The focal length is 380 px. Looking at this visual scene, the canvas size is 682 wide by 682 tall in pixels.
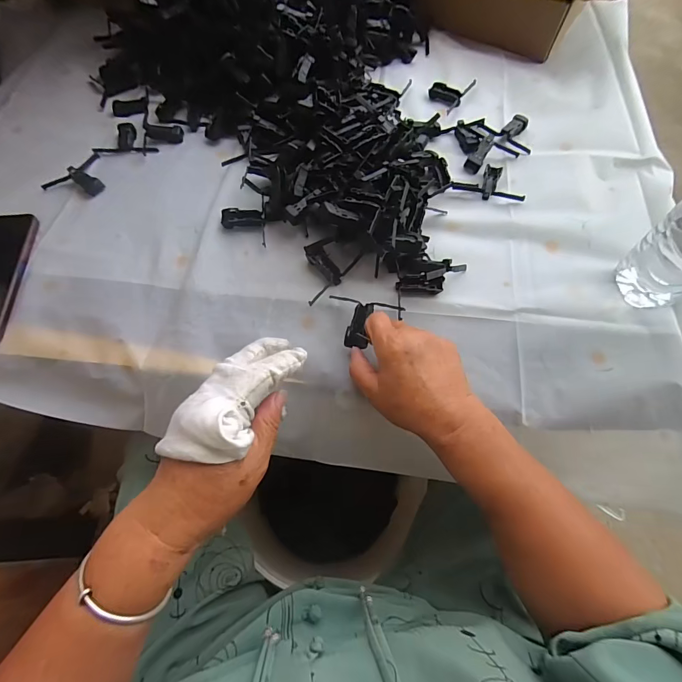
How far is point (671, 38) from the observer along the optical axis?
4.565 ft

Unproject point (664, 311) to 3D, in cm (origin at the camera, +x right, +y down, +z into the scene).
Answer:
(33.4, -3.1, 38.2)

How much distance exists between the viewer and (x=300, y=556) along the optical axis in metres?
0.644

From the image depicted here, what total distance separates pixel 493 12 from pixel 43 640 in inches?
32.68

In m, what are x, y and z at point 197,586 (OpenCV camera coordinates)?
(-0.150, 0.255, 0.404)

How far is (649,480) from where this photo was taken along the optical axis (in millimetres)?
333

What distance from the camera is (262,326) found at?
0.390 meters

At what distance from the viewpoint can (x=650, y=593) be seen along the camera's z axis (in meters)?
0.258

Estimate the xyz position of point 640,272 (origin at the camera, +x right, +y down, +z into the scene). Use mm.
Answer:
(304, -70, 375)

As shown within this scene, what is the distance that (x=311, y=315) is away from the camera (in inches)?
15.61

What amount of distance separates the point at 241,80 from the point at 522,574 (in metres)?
0.624

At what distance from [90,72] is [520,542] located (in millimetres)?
791

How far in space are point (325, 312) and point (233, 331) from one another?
0.097 meters

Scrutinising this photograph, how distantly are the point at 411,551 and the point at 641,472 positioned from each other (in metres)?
0.247

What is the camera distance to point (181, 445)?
0.237 meters

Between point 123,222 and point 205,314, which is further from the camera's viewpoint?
point 123,222

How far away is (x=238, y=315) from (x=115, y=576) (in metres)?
0.235

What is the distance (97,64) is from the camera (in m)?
0.556

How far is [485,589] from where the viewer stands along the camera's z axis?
0.382 meters

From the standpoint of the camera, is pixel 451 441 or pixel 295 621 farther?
pixel 295 621

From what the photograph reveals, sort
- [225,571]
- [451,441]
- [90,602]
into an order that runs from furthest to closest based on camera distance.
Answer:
[225,571] > [451,441] > [90,602]

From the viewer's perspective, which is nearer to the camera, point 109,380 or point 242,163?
point 109,380

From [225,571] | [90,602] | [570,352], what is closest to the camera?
[90,602]
